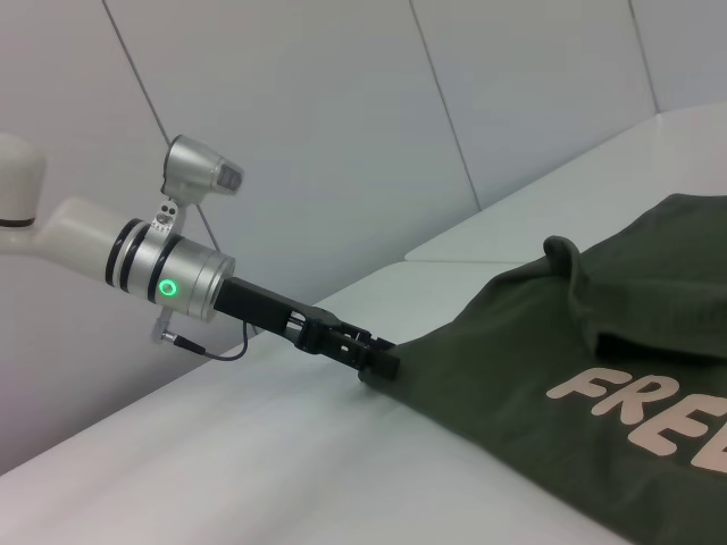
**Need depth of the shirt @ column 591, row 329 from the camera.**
19 inches.

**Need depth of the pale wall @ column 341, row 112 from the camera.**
38 inches.

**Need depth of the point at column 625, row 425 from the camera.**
15 inches.

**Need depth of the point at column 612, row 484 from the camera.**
13 inches.

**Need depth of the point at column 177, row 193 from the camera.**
20 inches.

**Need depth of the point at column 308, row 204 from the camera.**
38 inches.

